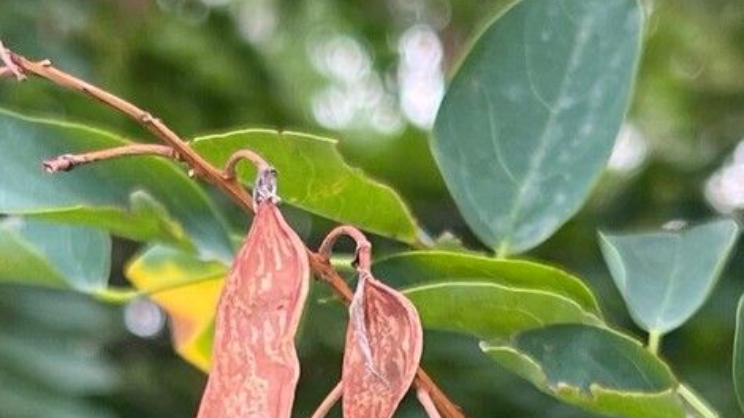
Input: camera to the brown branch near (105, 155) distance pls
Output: 257 mm
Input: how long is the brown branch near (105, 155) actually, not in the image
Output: 15 mm
